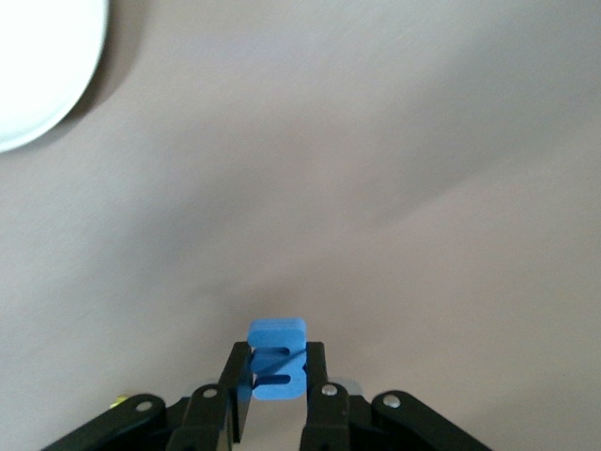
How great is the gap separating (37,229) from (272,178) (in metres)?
0.175

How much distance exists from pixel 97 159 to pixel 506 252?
30.4 centimetres

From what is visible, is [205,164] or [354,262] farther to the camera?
[354,262]

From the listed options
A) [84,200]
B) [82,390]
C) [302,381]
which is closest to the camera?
[302,381]

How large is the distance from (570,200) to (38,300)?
0.411 meters

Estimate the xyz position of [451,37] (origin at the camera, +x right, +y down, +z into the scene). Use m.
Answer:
(0.090, -0.115, 0.219)

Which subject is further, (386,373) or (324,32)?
(386,373)

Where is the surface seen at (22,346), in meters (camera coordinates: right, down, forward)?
(-0.234, 0.099, 0.300)

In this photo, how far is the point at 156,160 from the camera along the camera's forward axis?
0.243 m

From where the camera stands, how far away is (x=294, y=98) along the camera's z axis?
0.754ft

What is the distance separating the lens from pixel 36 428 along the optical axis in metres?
0.338

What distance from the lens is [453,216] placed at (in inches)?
10.43

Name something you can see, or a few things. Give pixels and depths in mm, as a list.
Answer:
- blue letter (276, 362): 148 mm

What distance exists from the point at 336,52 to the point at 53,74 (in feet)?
0.555

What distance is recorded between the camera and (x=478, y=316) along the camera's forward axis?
0.988ft

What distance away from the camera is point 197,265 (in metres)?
0.275

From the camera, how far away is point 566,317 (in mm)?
304

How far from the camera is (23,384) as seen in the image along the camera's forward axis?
31.6 cm
